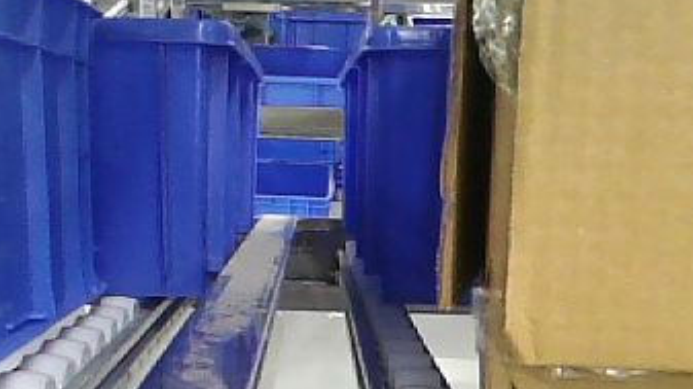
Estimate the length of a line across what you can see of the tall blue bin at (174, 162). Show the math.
Actual span ≈ 16.6 cm
Endpoints: (174, 21), (174, 293)
Apparent span = 293 − 21 = 272 px
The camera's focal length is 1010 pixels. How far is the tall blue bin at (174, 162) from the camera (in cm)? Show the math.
Depth = focal length × actual span / apparent span = 1010 × 16.6 / 272 = 61.6 cm
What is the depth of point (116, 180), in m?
0.623
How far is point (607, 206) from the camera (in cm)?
30.0
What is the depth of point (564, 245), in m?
0.303
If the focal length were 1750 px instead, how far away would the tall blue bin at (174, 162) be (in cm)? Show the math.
Depth = focal length × actual span / apparent span = 1750 × 16.6 / 272 = 106.8 cm
